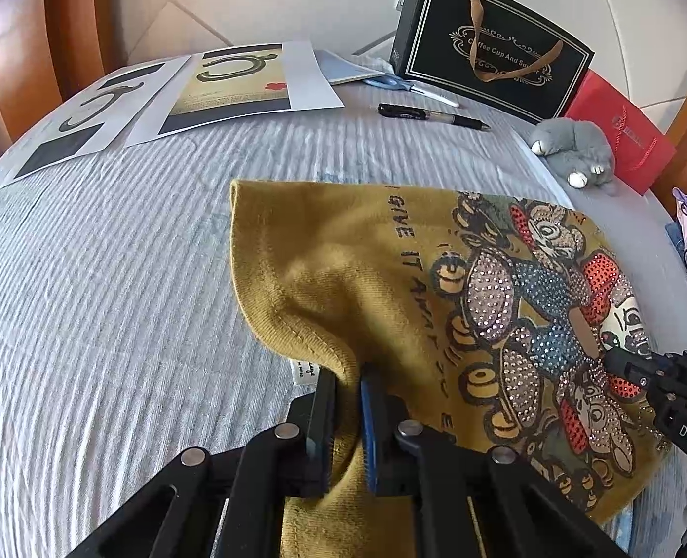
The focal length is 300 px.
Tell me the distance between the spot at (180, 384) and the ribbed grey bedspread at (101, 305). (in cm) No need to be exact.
Approx. 7 cm.
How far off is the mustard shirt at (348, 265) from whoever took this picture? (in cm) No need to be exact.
Approx. 13 cm.
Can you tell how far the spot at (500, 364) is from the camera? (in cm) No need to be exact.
Approx. 12 cm.
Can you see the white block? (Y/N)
N.
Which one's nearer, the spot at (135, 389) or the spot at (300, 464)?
The spot at (300, 464).
